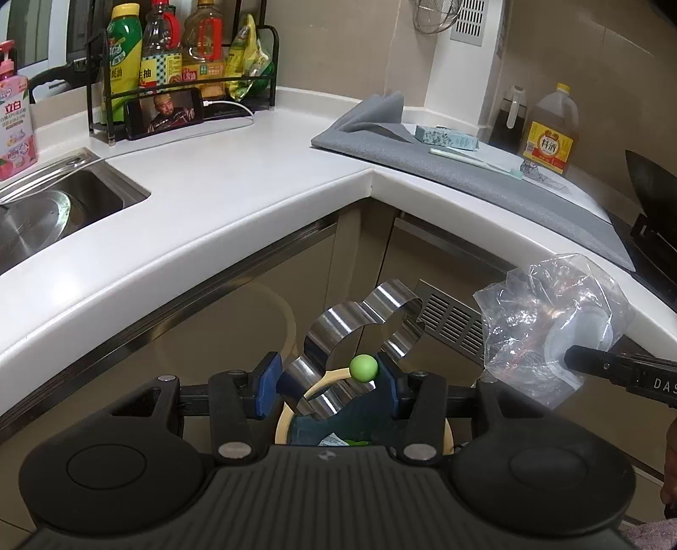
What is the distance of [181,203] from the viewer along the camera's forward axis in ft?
0.871

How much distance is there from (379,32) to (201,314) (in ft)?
1.946

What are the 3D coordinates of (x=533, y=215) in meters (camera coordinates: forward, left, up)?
(0.342, -0.265, 0.088)

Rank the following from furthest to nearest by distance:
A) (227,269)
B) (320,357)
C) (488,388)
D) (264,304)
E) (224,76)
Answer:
1. (224,76)
2. (264,304)
3. (227,269)
4. (320,357)
5. (488,388)

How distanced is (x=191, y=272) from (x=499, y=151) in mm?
685

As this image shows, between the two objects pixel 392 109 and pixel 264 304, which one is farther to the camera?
pixel 392 109

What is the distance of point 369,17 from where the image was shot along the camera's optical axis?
1.494 feet

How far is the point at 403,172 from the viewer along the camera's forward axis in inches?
15.42

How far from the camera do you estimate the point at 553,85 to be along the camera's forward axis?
21.69 inches

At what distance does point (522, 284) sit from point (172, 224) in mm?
291

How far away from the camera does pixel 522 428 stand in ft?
0.200

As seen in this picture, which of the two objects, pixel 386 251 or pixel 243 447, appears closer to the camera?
pixel 243 447

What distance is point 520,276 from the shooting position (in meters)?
0.224

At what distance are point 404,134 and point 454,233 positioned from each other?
28.7 cm

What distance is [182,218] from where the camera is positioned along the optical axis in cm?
24.4

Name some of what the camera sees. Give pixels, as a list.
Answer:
- shiny metal cutter ring (360,322)
- bin (288,414)

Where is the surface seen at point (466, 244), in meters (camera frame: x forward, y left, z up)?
(0.370, -0.173, 0.049)

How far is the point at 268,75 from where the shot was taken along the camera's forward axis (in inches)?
24.05
